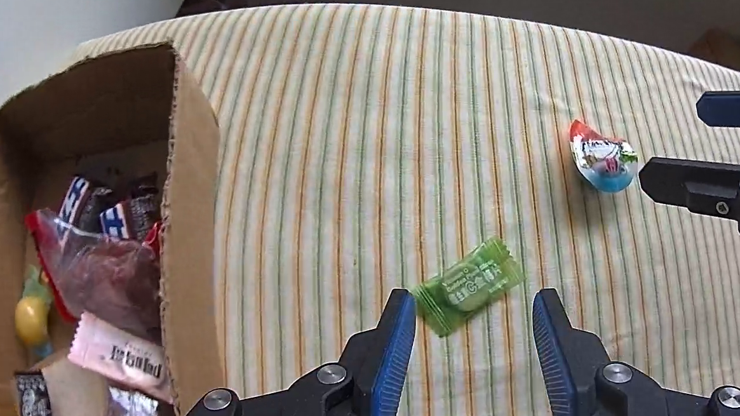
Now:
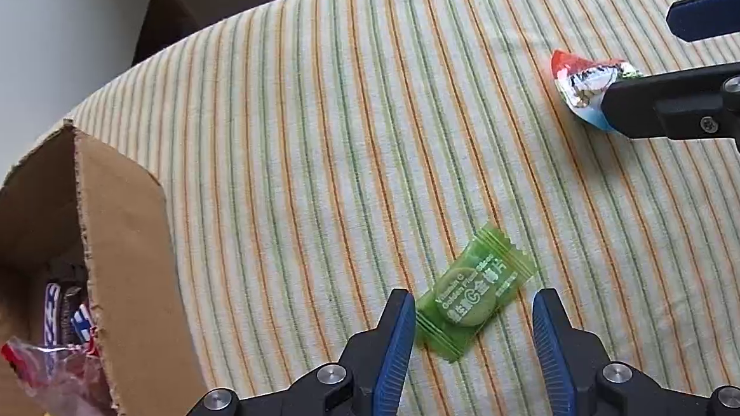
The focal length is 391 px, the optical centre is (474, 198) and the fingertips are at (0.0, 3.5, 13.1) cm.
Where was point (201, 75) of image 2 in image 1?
[279, 44]
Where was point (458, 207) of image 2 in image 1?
[474, 218]
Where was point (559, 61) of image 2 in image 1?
[576, 128]
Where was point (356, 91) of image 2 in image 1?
[414, 105]
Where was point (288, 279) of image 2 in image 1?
[321, 238]
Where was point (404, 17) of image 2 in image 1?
[464, 57]
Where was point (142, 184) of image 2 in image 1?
[208, 120]
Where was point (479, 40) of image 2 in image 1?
[519, 95]
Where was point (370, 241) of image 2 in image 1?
[399, 226]
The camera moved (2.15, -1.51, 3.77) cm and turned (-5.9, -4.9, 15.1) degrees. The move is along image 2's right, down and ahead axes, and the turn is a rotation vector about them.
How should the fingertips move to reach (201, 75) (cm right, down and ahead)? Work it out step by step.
Match in image 1: (279, 44)
Lens distortion: too large to triangulate
Depth ≈ 15.9 cm
Right of the camera ≈ -14.1 cm
Down from the camera ≈ -6.4 cm
Offset = (right, down, depth) - fingertips = (-14.1, -6.4, 15.9) - (0.0, 3.5, 13.1) = (-14.1, -9.9, 2.8) cm
If I closed now, would that point be between the fingertips? no
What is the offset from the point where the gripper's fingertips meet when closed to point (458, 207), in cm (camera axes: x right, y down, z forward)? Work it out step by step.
Match in image 1: (474, 218)
Lens distortion: small
Without the rotation = (474, 218) rotated by (5.9, 4.9, -15.1) degrees = (507, 173)
Parallax in x = 507 - 458 = 49 px
Pixels from centre = 507 - 474 = 33 px
Depth = (focal length × move right - pixels from centre × move ahead) / parallax = (391 × 2.15 - 33 × 3.77) / 49 = (840.65 - 124.41) / 49 = 716.24 / 49 = 14.6 cm
Right of the camera = (x - centre x) × depth / focal length = (458 - 474) × 14.6 / 391 = -0.6 cm
Down from the camera = (y - centre y) × depth / focal length = (207 - 198) × 14.6 / 391 = 0.3 cm
Offset = (right, down, depth) - fingertips = (-0.6, 0.3, 14.6) - (0.0, 3.5, 13.1) = (-0.6, -3.2, 1.5) cm
If I closed now, would that point be between the fingertips? no
